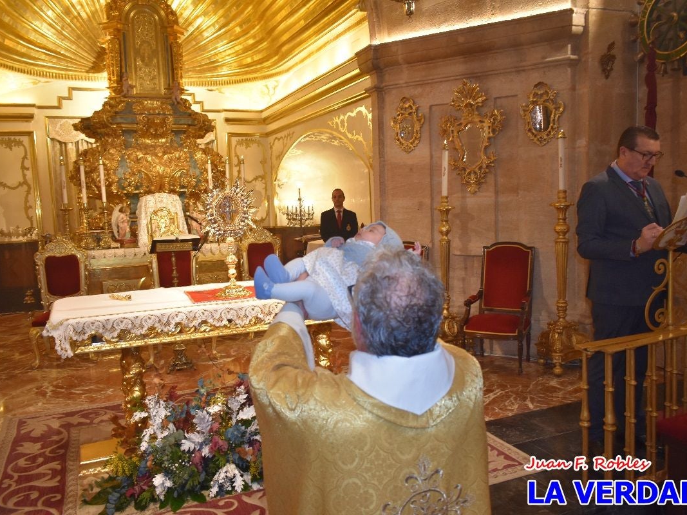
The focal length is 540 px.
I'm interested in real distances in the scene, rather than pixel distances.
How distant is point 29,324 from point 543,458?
8107mm

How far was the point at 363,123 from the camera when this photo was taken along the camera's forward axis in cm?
830

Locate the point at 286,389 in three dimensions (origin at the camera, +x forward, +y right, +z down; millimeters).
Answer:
(1386, -147, 337)

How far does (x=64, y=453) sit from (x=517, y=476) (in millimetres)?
3063

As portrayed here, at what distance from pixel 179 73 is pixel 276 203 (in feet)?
11.8

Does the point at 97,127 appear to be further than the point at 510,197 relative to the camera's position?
Yes

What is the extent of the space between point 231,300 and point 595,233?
245 centimetres

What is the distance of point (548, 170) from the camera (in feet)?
18.3

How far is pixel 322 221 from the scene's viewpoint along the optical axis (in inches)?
311

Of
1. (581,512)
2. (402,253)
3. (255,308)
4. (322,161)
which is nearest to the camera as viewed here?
(402,253)

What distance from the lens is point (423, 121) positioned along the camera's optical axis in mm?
6215

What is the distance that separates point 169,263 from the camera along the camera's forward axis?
6.10 m

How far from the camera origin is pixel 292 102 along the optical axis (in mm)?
10941

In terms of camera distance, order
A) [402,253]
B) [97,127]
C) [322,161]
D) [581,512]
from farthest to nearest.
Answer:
1. [322,161]
2. [97,127]
3. [581,512]
4. [402,253]

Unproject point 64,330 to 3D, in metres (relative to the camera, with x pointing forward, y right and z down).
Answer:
(3.24, -1.68, 0.44)

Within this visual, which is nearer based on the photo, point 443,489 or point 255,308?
point 443,489

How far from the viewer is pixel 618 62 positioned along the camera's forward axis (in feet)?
17.7

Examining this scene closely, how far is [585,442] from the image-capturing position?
2.79 metres

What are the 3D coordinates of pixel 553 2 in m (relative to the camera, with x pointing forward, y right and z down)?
(5.40, 2.08, -2.53)

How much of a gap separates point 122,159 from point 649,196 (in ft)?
29.2

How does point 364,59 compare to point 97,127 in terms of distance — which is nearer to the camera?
point 364,59

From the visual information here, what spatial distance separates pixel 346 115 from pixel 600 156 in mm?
4409

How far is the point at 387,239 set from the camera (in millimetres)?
1993
